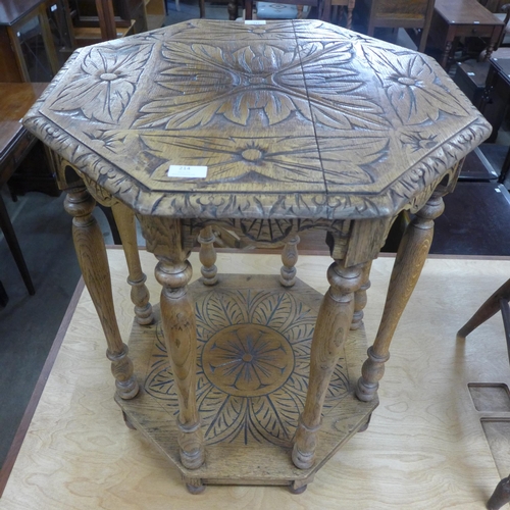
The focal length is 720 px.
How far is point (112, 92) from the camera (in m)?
1.041
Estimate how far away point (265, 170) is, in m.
0.887
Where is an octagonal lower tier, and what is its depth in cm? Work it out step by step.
Position in the image: (247, 383)
Endpoints: (116, 399), (375, 399)
Size in the image = 375 - 116 = 259 px
Physical size ~ 48.0 cm
Distance = focal length * physical size / size in the image = 720 * 48.0 / 259 = 133.4 cm
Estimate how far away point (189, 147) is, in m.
0.928
